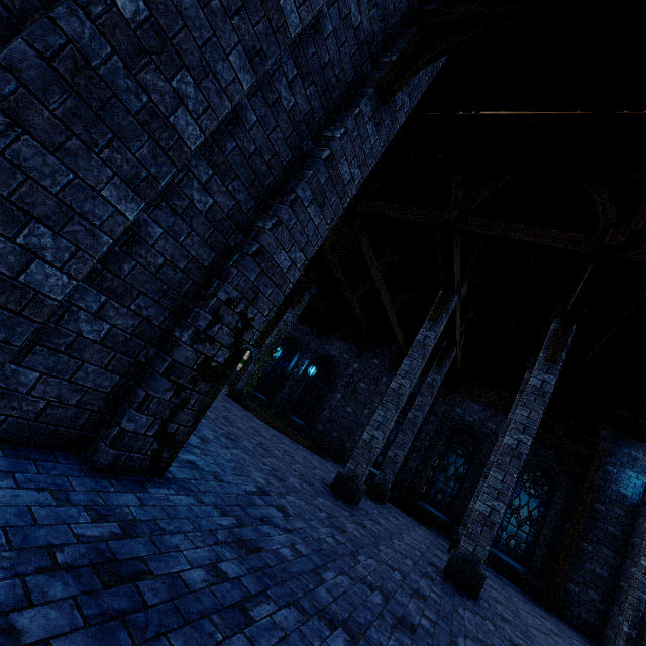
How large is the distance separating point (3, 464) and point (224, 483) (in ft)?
8.84

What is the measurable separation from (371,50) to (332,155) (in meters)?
1.69

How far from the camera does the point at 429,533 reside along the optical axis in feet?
38.8

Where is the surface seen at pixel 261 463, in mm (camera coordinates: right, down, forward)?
(-1285, 2963, 6797)

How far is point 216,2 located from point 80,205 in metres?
1.79

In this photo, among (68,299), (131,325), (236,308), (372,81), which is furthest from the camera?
(372,81)

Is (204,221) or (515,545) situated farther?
(515,545)

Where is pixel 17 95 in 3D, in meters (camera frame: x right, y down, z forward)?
(-1.66, -1.24, 1.76)

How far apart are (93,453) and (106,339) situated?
1062 millimetres

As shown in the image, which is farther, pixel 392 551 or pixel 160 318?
pixel 392 551

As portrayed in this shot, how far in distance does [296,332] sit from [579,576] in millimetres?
16678

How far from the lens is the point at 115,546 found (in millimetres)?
2191

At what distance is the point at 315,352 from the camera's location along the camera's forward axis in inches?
776

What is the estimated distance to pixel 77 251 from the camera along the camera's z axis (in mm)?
2211

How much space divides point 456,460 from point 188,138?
639 inches

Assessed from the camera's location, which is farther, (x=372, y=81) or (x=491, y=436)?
(x=491, y=436)

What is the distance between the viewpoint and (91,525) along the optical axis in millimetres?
2244

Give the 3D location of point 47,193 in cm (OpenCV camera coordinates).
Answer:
(-170, -80, 199)

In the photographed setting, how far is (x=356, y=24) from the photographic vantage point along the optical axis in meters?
3.90

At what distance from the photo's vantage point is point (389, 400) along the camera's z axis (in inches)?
357

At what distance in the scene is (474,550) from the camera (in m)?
6.92

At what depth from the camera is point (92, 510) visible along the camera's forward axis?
7.86 feet

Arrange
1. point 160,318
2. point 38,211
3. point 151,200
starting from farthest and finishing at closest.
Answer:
point 160,318
point 151,200
point 38,211
